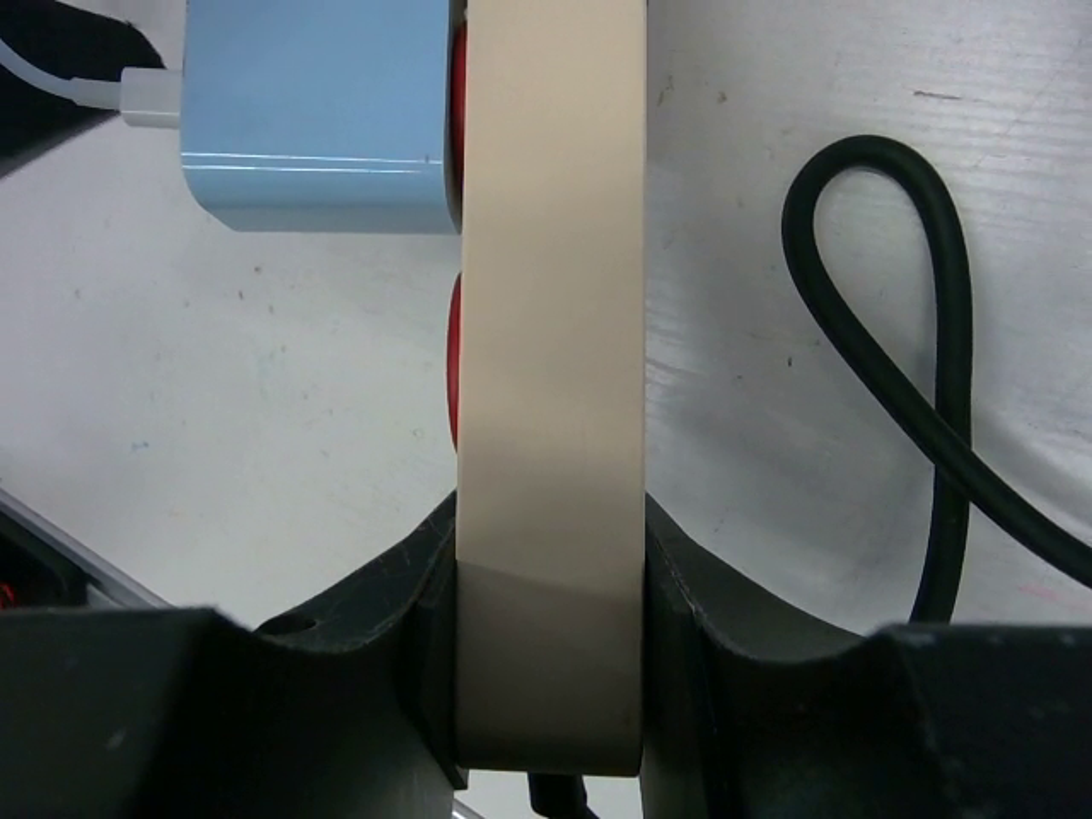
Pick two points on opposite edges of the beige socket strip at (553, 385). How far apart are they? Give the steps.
Actual size ≈ 2.7 cm
Endpoints: (462, 384), (643, 387)
Apparent size = √((643 − 462)² + (387 − 384)²) = 181 px
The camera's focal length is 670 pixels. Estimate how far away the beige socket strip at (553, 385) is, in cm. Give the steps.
Distance from the camera = focal length × actual size ÷ apparent size = 670 × 2.7 ÷ 181 = 10.0 cm
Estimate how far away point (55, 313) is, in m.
0.338
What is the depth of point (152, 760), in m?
0.034
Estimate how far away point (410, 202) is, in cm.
10.7
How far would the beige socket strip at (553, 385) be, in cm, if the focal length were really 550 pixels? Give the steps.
Distance from the camera = focal length × actual size ÷ apparent size = 550 × 2.7 ÷ 181 = 8.2 cm
